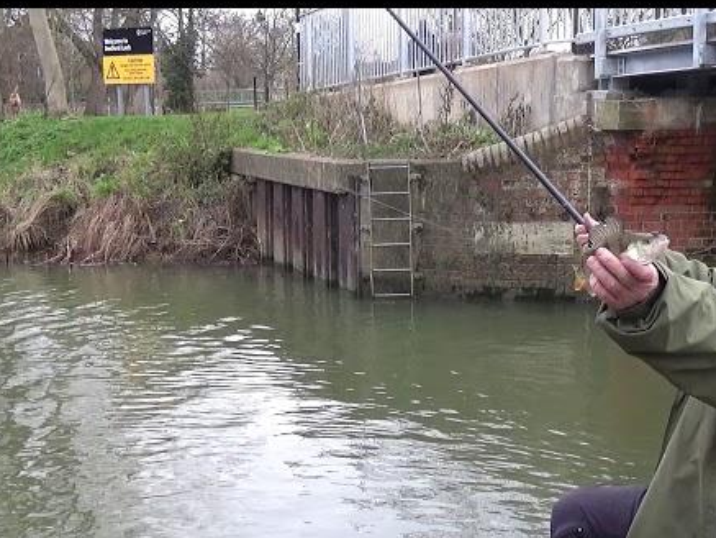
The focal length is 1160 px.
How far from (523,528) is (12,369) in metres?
6.29

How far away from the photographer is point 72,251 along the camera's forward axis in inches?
767

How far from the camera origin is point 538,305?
46.3 feet

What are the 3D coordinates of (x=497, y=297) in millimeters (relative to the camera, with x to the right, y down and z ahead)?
(1732, 356, 14315)

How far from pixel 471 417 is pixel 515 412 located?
41 centimetres

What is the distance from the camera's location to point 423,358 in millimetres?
11593

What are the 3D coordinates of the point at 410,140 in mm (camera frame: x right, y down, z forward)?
(713, -1745, 15730)

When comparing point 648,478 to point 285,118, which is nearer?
point 648,478

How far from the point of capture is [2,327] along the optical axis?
1370cm

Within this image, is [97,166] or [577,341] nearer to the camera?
[577,341]

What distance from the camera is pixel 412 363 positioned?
37.4 ft

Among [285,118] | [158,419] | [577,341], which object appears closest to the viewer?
[158,419]

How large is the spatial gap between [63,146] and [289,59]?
426 inches

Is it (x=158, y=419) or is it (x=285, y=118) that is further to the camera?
(x=285, y=118)

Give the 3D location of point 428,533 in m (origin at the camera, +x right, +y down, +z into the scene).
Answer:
(0.42, 1.57, 6.83)

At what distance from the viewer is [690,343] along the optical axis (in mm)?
2347

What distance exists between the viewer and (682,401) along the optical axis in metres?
2.96

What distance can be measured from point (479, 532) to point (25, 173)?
17488 mm

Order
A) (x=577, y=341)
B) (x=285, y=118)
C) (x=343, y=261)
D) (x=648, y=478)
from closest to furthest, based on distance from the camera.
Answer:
(x=648, y=478) < (x=577, y=341) < (x=343, y=261) < (x=285, y=118)

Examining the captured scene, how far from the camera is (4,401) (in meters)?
10.2

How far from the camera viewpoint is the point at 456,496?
24.4ft

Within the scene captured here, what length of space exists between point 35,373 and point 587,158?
6.80 meters

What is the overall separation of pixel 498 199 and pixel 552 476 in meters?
6.77
